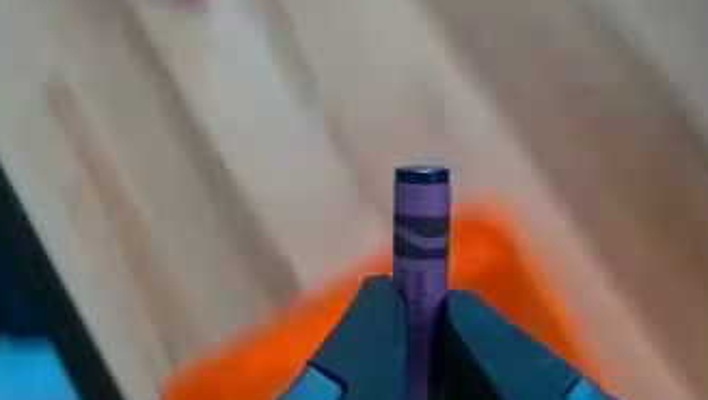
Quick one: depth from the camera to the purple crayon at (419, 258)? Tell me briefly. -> About 9.8 cm.
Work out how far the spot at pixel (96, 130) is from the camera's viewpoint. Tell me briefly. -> 28.0 cm from the camera.
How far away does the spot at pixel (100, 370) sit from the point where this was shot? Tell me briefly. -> Looks like 28.6 cm.
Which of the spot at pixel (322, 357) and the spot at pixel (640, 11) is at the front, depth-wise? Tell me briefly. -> The spot at pixel (322, 357) is in front.
